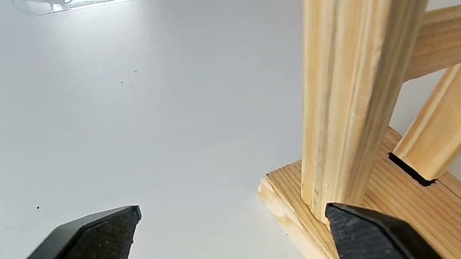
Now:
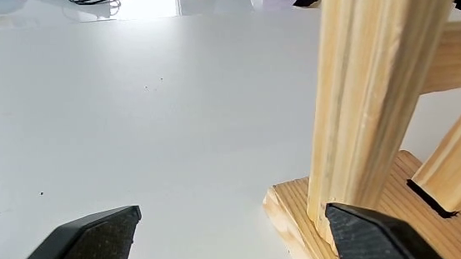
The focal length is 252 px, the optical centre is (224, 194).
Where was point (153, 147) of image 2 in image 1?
[140, 146]
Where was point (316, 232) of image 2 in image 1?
[312, 215]
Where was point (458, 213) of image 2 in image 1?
[436, 180]
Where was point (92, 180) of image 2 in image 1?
[83, 188]
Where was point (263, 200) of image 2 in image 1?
[258, 188]
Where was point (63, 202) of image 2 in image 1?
[59, 214]
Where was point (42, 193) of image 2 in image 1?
[38, 207]
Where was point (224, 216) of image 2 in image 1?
[222, 208]
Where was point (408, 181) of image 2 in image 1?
[390, 154]
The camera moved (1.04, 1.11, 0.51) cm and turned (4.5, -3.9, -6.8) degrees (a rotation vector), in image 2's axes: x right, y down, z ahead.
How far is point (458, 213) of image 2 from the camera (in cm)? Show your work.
Match in image 1: (436, 180)
Lens distortion: small
Corrected for the turn = (436, 180) rotated by (-4.5, 3.9, 6.8) degrees = (467, 227)
Shift in y = 227 - 213 = 14 px
Pixels from centre = 227 - 194 = 33 px
Depth = (focal length * move down - pixels from centre * move ahead) / shift = (252 * 1.11 - 33 * 0.51) / 14 = (279.72 - 16.83) / 14 = 262.89 / 14 = 18.8 cm
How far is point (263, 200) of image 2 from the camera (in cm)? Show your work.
Match in image 1: (258, 188)
Lens distortion: small
Corrected for the turn = (258, 188) rotated by (-4.5, 3.9, 6.8) degrees = (275, 213)
Shift in y = 213 - 200 = 13 px
Pixels from centre = 213 - 194 = 19 px
Depth = (focal length * move down - pixels from centre * move ahead) / shift = (252 * 1.11 - 19 * 0.51) / 13 = (279.72 - 9.69) / 13 = 270.03 / 13 = 20.8 cm
